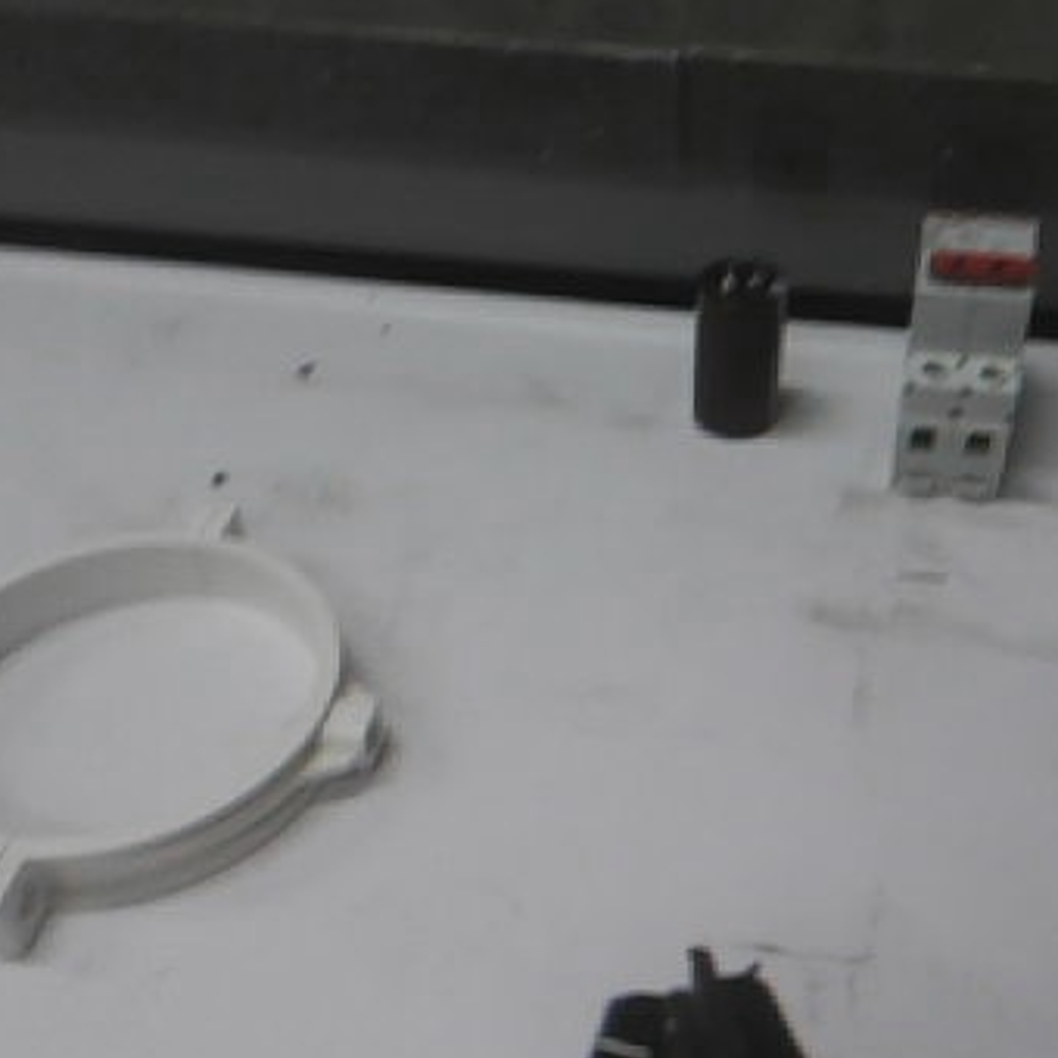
1. What's the end-to-end length of the breaker at (978, 256) (inches)?
The object referred to as the breaker at (978, 256) is roughly 3 inches long.
2. Distance of the breaker at (978, 256) from the lens (inches)?
Along the camera's viewing axis, the breaker at (978, 256) is 18 inches out.
3. is the breaker at (978, 256) over 1.8 inches wide
Return a boolean.
false
